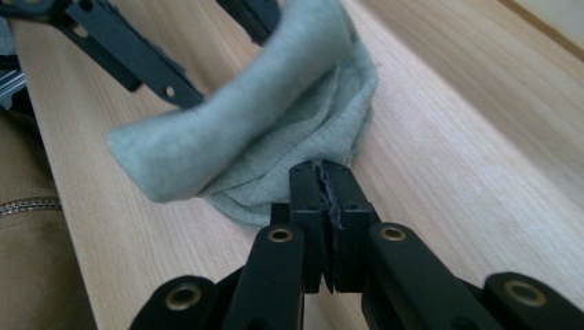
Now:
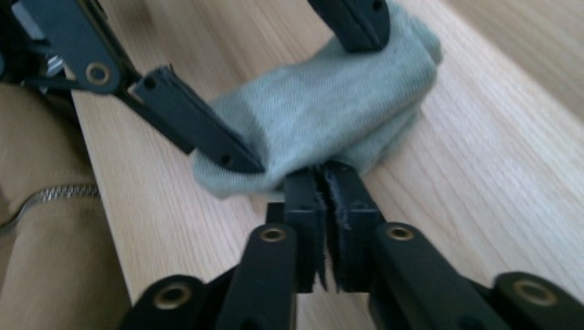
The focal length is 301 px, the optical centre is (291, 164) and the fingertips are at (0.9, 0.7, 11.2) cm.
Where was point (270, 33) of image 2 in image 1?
[227, 51]
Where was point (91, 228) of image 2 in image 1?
[53, 241]
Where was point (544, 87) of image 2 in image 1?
[461, 94]
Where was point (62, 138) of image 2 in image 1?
[25, 153]
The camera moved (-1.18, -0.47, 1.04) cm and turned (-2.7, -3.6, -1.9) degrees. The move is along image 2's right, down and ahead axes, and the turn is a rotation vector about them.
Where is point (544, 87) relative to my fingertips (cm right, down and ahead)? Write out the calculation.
In image 1: (461, 94)
Lens distortion: small
Corrected for the turn = (461, 94) rotated by (2.7, 3.6, 1.9) degrees = (492, 82)
Shift in x = 492 - 544 = -52 px
Pixels from centre = 492 - 291 = 201 px
Depth = (focal length · move right - pixels from centre · move ahead) / shift = (301 · (-1.18) - 201 · 1.04) / (-52) = (-355.18 - 209.04) / (-52) = -564.22 / (-52) = 10.9 cm
Right of the camera = (x - centre x) · depth / focal length = (544 - 291) · 10.9 / 301 = 9.2 cm
Down from the camera = (y - centre y) · depth / focal length = (87 - 164) · 10.9 / 301 = -2.8 cm
Offset = (right, down, depth) - fingertips = (9.2, -2.8, 10.9) - (0.9, 0.7, 11.2) = (8.3, -3.5, -0.3) cm
Would the fingertips close on that exact spot? no
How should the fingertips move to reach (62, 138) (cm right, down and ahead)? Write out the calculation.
In image 1: (25, 153)
Lens distortion: small
Corrected for the turn = (25, 153) rotated by (2.7, 3.6, 1.9) degrees = (57, 132)
Shift in y = 132 - 138 = -6 px, too small to triangulate
Estimated depth ≈ 17.3 cm
Right of the camera ≈ -13.3 cm
Down from the camera ≈ -1.6 cm
Offset = (right, down, depth) - fingertips = (-13.3, -1.6, 17.3) - (0.9, 0.7, 11.2) = (-14.2, -2.3, 6.1) cm
Would the fingertips close on that exact spot? no
